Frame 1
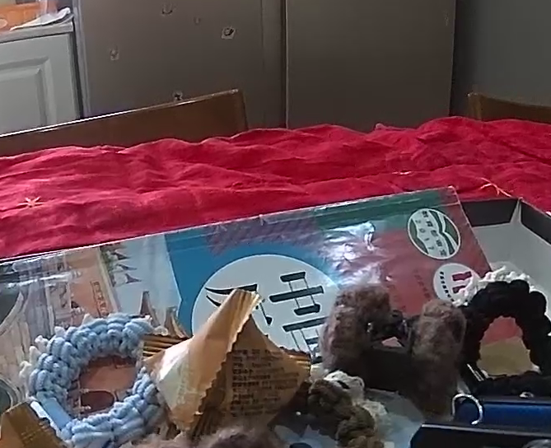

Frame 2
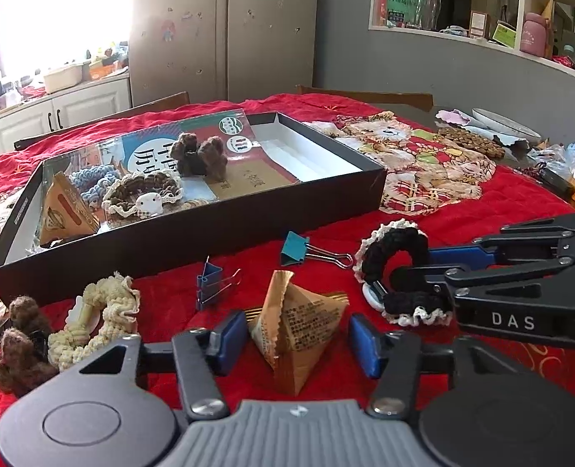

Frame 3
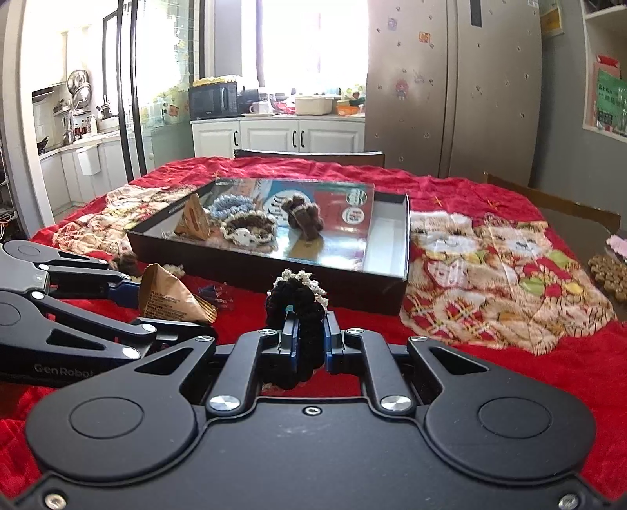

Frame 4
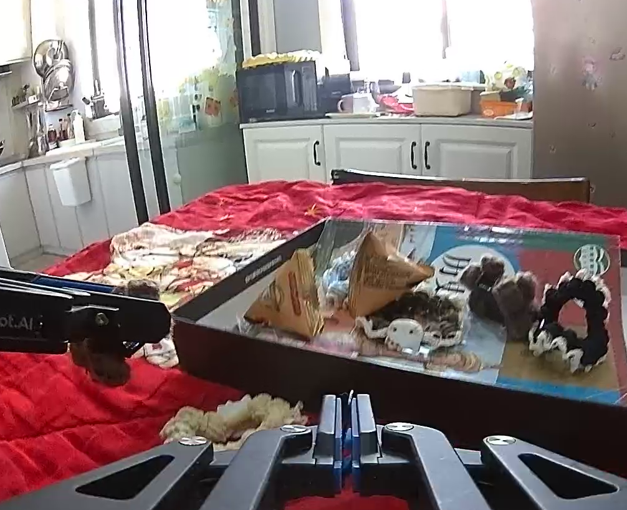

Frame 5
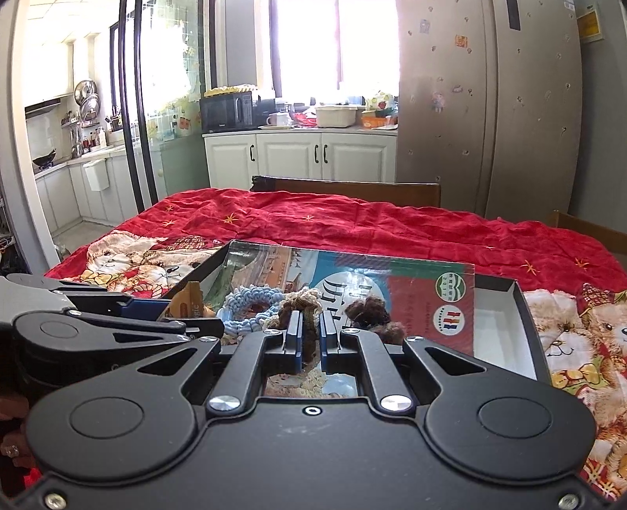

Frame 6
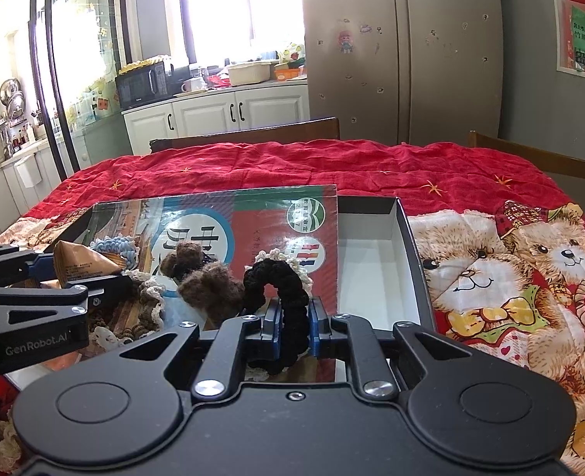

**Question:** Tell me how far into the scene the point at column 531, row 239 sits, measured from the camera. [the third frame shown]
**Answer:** roughly 35.8cm

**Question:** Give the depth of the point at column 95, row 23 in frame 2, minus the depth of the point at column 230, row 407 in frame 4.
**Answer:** 110.2cm

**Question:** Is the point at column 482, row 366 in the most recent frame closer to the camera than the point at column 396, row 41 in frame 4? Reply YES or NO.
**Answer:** YES

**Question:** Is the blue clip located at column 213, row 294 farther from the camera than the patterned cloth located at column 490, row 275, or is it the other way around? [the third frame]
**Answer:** the patterned cloth

